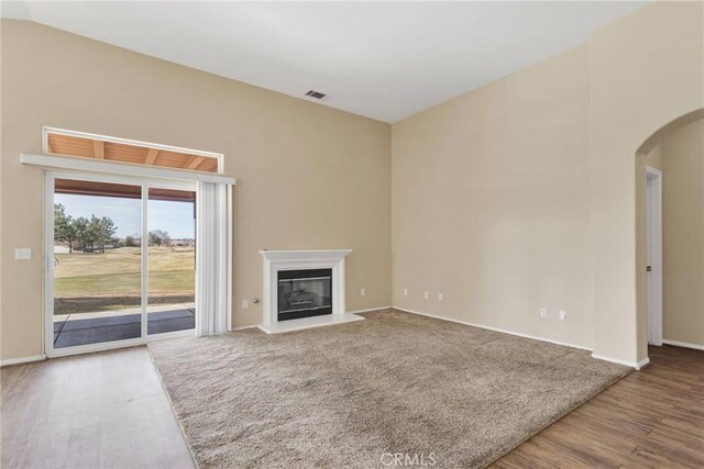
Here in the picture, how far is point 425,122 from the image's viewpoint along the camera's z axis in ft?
19.8

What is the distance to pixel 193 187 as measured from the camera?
15.4ft

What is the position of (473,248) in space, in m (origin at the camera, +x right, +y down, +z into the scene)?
(1.88, 0.22, 5.18)

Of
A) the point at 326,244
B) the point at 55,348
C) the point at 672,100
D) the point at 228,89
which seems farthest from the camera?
the point at 326,244

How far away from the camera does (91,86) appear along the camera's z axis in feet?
12.9

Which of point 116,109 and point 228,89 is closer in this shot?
point 116,109

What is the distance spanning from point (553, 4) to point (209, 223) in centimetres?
472

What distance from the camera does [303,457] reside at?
2.00 meters

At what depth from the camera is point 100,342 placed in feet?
13.3

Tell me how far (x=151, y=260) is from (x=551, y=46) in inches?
226

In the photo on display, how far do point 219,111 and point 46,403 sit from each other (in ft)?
12.5

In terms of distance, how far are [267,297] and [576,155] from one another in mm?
4611

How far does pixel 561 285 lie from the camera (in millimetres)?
4168

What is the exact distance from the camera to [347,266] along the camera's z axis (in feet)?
20.0

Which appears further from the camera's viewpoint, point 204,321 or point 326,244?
point 326,244

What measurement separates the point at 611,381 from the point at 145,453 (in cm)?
379

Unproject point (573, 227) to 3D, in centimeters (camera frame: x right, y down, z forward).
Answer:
(270, -8, 407)

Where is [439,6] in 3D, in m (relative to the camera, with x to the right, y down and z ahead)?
(0.88, -2.30, 3.36)

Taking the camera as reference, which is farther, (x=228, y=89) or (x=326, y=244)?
(x=326, y=244)

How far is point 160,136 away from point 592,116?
5.24m

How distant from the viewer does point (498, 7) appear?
3.38m

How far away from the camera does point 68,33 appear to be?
3824 millimetres

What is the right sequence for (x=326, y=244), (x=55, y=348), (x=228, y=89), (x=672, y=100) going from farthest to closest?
(x=326, y=244)
(x=228, y=89)
(x=55, y=348)
(x=672, y=100)
